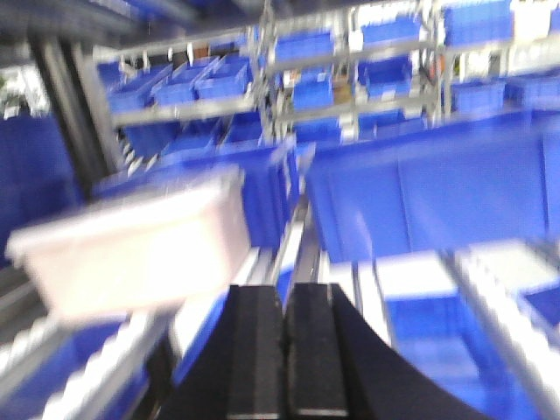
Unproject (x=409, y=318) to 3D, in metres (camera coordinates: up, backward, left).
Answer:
(-0.349, -1.236, -0.368)

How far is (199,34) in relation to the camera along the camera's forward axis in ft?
3.607

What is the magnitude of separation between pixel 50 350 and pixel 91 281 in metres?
0.111

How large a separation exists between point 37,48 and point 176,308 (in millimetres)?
686

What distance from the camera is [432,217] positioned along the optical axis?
0.606m

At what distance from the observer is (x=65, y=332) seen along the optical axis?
1.999 ft

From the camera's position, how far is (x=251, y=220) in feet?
2.436

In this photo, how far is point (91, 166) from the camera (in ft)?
3.369

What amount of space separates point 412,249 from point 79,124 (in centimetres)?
79.6

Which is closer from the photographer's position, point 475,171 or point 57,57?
point 475,171

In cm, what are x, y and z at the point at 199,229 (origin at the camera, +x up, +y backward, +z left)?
(-4.2, -52.7, 9.6)

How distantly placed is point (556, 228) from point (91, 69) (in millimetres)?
999

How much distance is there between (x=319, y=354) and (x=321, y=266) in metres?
0.592

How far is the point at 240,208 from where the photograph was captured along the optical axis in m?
0.676

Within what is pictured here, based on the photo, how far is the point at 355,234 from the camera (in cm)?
62.9

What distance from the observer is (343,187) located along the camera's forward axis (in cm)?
60.8

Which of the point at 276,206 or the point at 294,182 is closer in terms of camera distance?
the point at 276,206

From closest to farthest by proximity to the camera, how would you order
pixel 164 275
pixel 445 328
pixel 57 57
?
1. pixel 164 275
2. pixel 57 57
3. pixel 445 328

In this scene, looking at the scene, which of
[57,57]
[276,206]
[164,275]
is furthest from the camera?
[57,57]

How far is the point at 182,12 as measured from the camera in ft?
3.374

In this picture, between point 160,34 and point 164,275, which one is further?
point 160,34

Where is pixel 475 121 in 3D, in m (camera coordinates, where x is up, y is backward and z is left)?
(0.134, -0.790, -0.355)

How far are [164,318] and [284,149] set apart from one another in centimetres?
44.3
